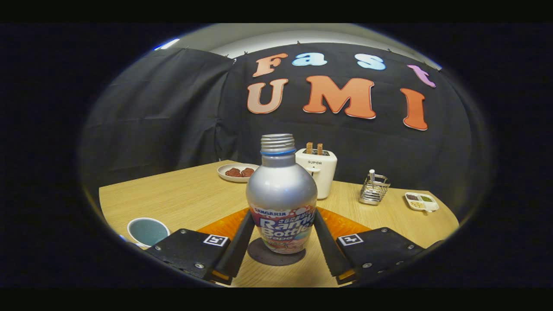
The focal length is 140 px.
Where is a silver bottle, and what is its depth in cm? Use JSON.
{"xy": [281, 190], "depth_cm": 10.4}
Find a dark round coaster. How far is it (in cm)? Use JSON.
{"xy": [264, 258], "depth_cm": 16.6}
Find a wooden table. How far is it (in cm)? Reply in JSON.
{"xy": [173, 198], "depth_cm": 29.9}
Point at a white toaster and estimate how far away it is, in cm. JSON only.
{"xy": [321, 172], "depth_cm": 40.0}
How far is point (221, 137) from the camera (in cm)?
87.9
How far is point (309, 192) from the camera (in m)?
0.112
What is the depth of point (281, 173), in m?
0.111
